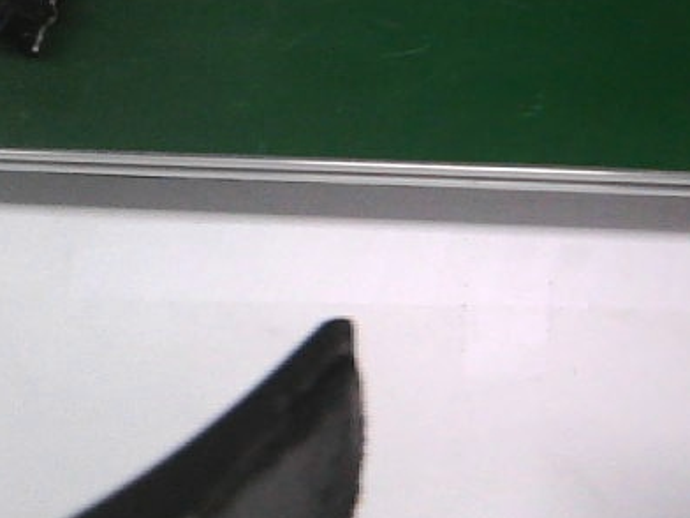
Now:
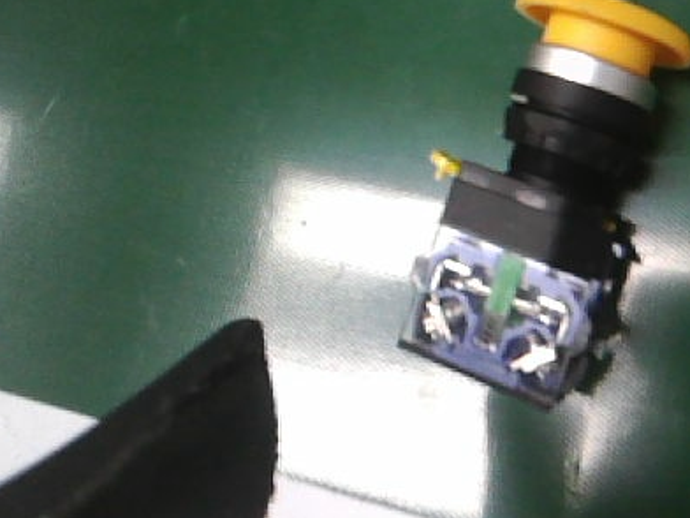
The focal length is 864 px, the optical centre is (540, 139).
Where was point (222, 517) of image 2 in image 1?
on the gripper
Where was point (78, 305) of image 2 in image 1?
out of view
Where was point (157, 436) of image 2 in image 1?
on the gripper
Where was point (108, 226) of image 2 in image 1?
out of view
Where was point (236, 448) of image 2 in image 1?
on the gripper
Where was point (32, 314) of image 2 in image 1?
out of view
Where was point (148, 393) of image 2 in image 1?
on the gripper
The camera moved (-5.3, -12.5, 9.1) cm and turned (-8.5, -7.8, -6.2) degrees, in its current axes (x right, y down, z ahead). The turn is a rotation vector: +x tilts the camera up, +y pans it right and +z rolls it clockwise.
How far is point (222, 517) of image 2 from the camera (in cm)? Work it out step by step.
Match in image 1: it moves with the camera, so can't triangulate
Depth by eye ~ 9.8 cm
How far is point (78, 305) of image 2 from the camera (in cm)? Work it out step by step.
Match in image 1: out of view, so can't triangulate
Depth by eye ~ 22.1 cm
